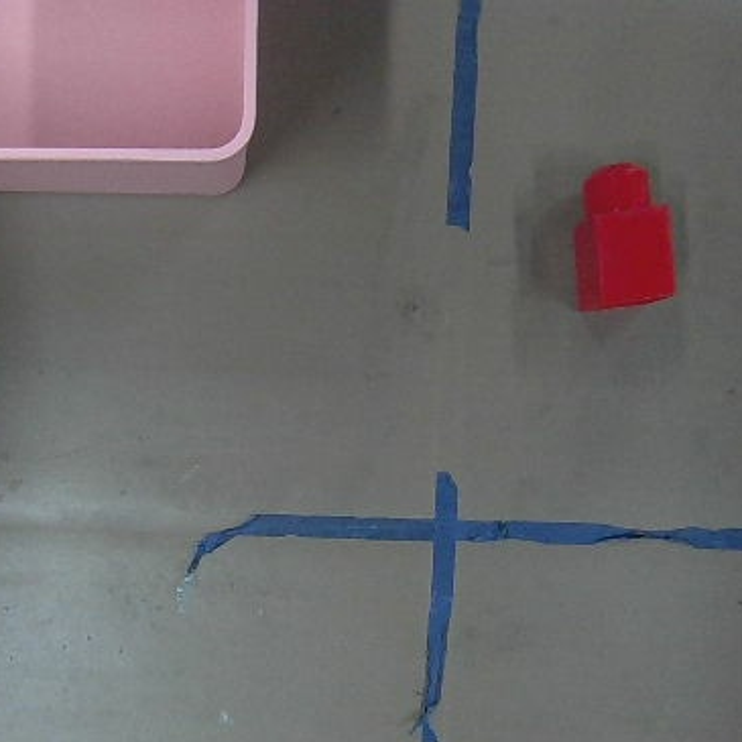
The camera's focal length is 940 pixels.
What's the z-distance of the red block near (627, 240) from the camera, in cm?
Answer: About 38.5 cm.
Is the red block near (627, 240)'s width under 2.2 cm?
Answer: no
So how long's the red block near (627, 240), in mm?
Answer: Around 60 mm long.
